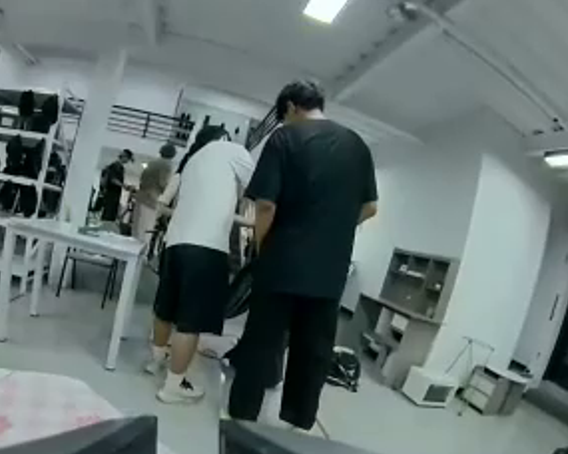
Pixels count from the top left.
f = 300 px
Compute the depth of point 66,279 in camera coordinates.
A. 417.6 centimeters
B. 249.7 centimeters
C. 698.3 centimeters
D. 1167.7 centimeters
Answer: B
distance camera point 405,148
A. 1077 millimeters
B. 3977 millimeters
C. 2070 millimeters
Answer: B
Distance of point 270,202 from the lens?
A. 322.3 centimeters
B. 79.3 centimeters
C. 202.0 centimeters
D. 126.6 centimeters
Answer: D
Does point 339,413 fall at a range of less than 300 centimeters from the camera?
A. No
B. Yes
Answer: B
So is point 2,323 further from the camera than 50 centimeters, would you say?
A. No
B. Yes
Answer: B
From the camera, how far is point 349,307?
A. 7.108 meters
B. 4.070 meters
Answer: B
